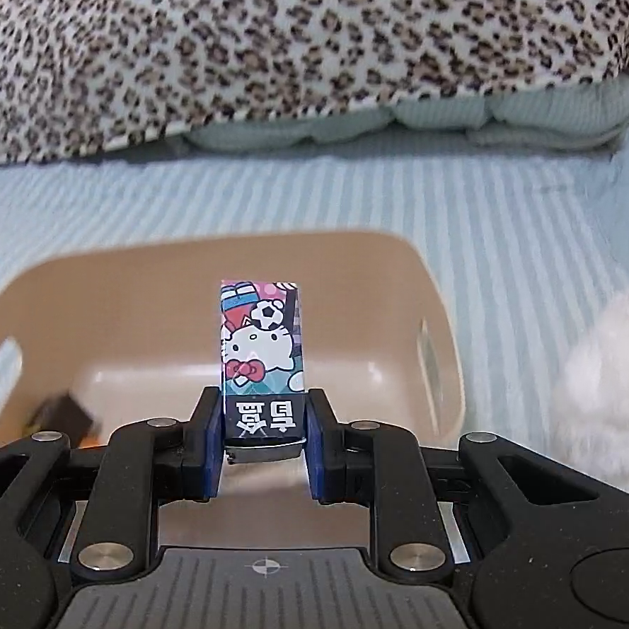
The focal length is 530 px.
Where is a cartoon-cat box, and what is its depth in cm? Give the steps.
Location: (262, 344)
Opposite edges: (220, 369), (303, 368)
Size in the image = √((303 − 220)² + (369 − 368)²) = 83 px
Physical size ≈ 2.1 cm
Depth = focal length × physical size ÷ size in the image = 530 × 2.1 ÷ 83 = 13.4 cm
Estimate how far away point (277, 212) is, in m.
0.617
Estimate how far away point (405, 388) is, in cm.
36.6
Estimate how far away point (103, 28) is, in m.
0.662
